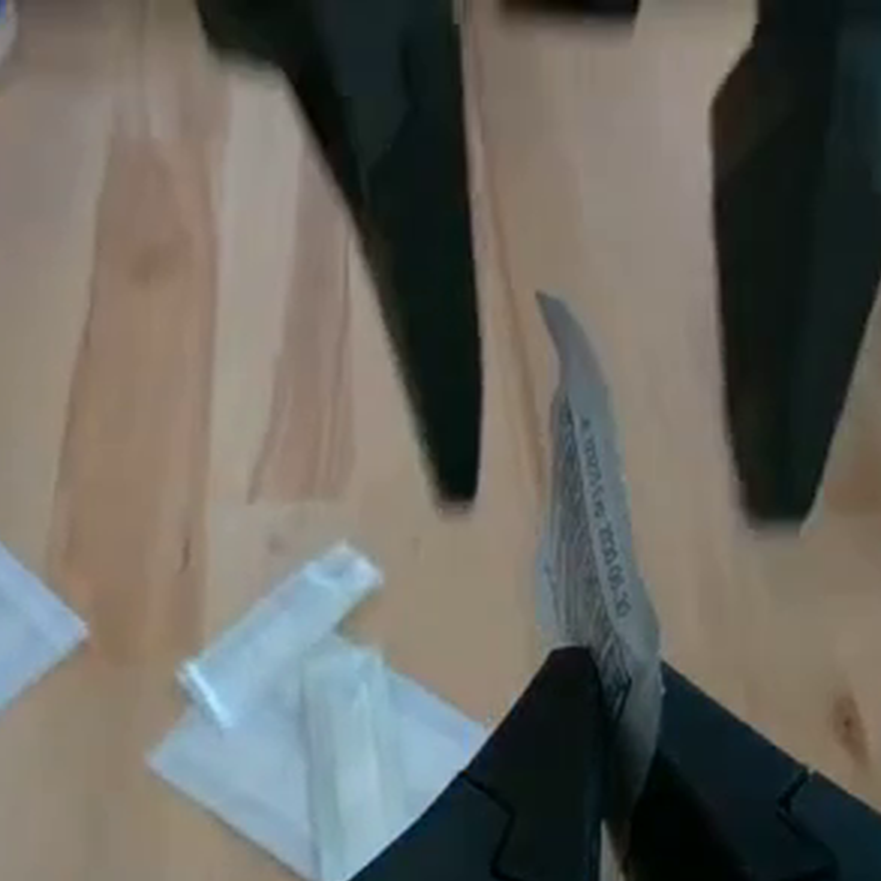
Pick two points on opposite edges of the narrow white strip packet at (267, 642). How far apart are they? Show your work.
Physical size ~ 6.0 cm
Opposite edges: (197, 706), (366, 556)
Size in the image = sqrt((366 - 197)**2 + (706 - 556)**2) = 226 px
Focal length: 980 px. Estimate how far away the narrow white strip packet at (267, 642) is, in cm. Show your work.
Distance = focal length * physical size / size in the image = 980 * 6.0 / 226 = 26.0 cm
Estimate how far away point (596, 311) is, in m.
0.339
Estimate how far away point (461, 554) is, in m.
0.282
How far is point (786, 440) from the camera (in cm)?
11.3
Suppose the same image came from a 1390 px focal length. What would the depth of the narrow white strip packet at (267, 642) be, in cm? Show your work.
Distance = focal length * physical size / size in the image = 1390 * 6.0 / 226 = 36.9 cm
